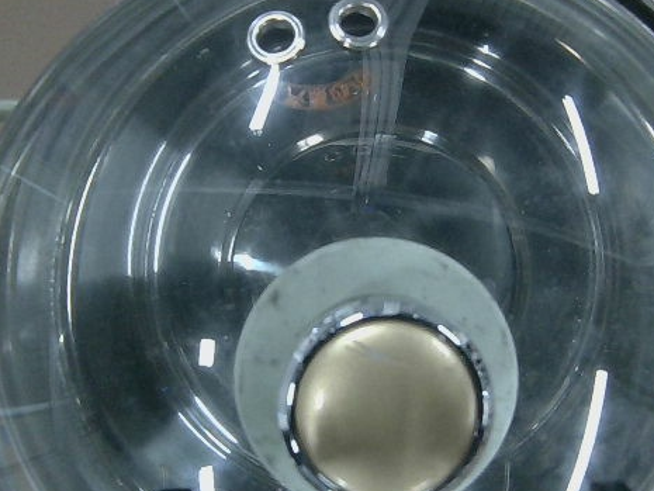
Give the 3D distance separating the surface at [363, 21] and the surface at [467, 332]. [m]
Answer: 0.110
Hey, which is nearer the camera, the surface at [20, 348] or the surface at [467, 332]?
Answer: surface at [467, 332]
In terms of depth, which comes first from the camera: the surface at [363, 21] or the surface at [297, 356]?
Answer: surface at [297, 356]
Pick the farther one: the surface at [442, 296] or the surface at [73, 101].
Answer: surface at [73, 101]
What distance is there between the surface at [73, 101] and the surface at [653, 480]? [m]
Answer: 0.211
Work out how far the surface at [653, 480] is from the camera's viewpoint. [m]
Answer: 0.204
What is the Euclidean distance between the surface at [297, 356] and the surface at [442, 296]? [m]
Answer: 0.033
